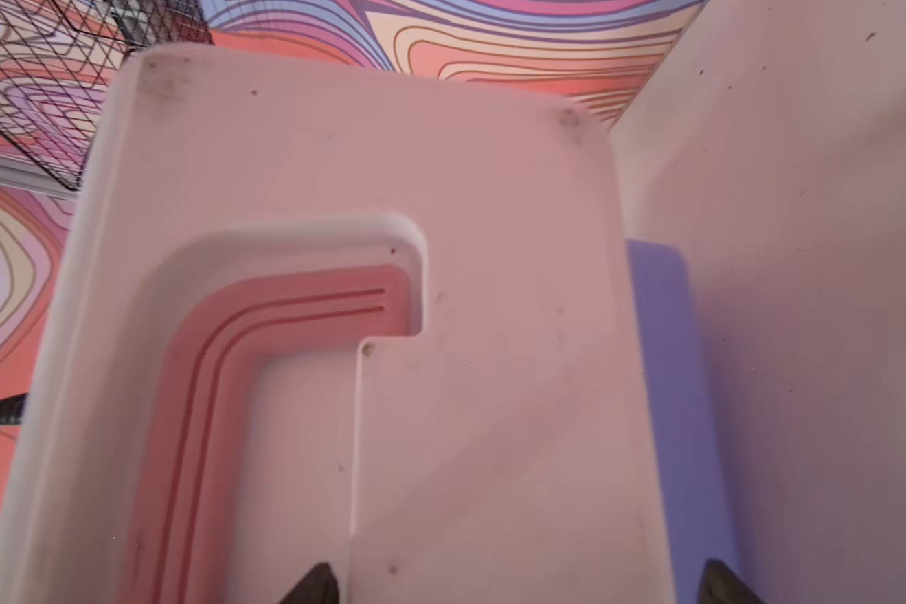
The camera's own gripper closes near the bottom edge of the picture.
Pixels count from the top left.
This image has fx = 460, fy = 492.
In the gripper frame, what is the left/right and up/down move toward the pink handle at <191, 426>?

Go 71 millimeters left and 21 millimeters up.

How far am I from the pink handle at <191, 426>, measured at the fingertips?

About 78 millimeters straight-line.

